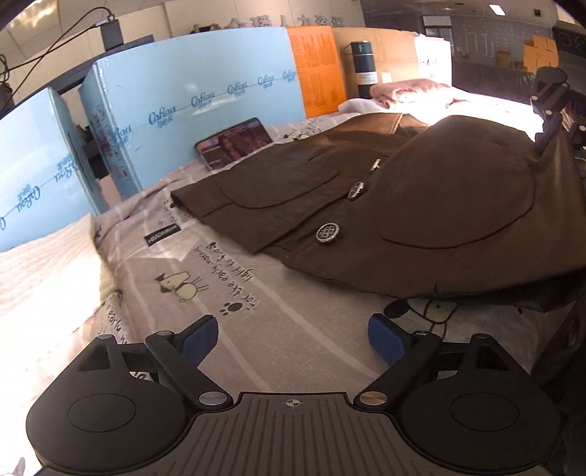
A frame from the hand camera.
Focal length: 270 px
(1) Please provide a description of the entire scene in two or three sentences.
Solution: A brown garment with round buttons or snaps lies spread on a pale sheet printed with cartoon animals and paw prints. Light blue and orange packages stand along the far side, near a dark container with a white label. The black fingers of a gripper appear at the bottom, and another dark device is partly visible at the right edge.
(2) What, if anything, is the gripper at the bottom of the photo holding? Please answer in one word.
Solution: Nothing
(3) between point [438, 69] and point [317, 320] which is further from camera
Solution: point [438, 69]
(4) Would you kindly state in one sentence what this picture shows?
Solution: The picture shows a brown garment laid on a patterned sheet in front of a gripper, with blue and orange packages lined up behind it.
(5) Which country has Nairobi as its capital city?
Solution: Kenya
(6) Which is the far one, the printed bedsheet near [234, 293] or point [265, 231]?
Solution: point [265, 231]
